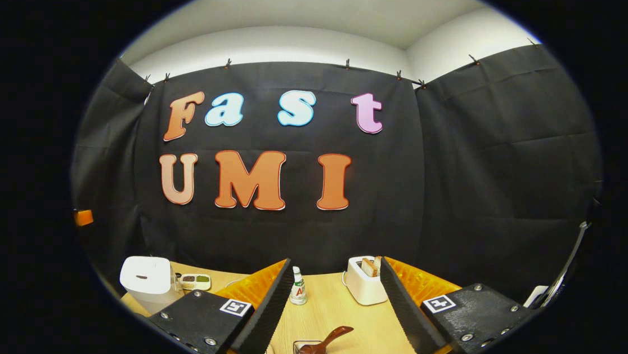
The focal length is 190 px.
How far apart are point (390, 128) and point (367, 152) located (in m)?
0.225

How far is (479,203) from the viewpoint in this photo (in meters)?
0.525

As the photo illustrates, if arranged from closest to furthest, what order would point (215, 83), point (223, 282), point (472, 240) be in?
point (472, 240), point (223, 282), point (215, 83)

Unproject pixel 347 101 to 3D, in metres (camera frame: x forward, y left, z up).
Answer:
(0.906, -0.175, 0.473)

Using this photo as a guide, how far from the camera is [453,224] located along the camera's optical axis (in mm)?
644

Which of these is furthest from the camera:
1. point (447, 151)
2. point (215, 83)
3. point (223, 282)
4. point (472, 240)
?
point (215, 83)

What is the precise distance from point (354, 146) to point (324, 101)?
326 millimetres

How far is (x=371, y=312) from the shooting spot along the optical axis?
420 mm

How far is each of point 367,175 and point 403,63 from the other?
1.635 m

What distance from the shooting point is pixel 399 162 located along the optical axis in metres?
0.903

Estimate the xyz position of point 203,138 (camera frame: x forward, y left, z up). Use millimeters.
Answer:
(805, 592, 231)

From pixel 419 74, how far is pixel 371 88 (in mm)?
920

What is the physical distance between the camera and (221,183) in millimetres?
804

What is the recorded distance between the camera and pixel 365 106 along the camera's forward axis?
90.6 centimetres

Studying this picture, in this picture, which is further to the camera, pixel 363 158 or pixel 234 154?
pixel 363 158

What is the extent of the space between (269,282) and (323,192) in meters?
0.760

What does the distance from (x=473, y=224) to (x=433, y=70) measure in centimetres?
148.9

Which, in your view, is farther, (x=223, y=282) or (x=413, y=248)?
(x=413, y=248)

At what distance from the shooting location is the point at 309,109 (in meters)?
0.876

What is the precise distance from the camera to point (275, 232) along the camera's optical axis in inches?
32.75

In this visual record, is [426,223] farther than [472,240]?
Yes

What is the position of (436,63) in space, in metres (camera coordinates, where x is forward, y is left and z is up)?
(1.017, -1.059, 1.185)

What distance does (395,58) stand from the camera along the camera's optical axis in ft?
4.285
